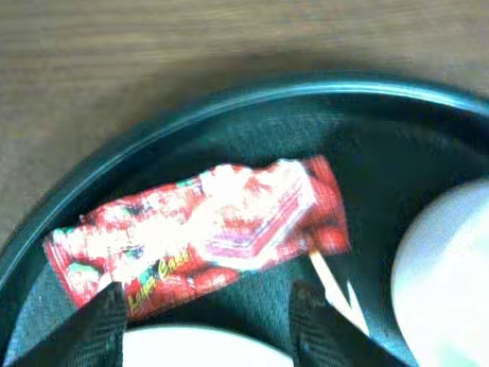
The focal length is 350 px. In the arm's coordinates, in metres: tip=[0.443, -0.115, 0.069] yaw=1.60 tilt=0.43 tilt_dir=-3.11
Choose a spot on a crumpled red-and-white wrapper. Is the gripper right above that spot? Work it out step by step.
Crumpled red-and-white wrapper: at (201, 237)
Where the gripper would land: (208, 248)
Offset right in the image: about -0.003 m
Offset up in the image: about 0.005 m
Image right, in the arm's axes = (cos(yaw), sin(yaw)) = (cos(1.60), sin(1.60)) = (-0.029, 1.000)
Image up, in the arm's axes = (-sin(yaw), cos(yaw)) = (-1.000, -0.029)
Move = offset right * image right + offset up * image up = -0.003 * (-0.029, 1.000) + 0.005 * (-1.000, -0.029) = (-0.005, -0.003) m
New position = tip + move = (0.443, -0.115) + (-0.005, -0.003) = (0.438, -0.118) m
Distance to move = sqrt((-0.005)^2 + (-0.003)^2) = 0.006 m
Lined up (within 0.02 m)? 0.006 < 0.02, so yes
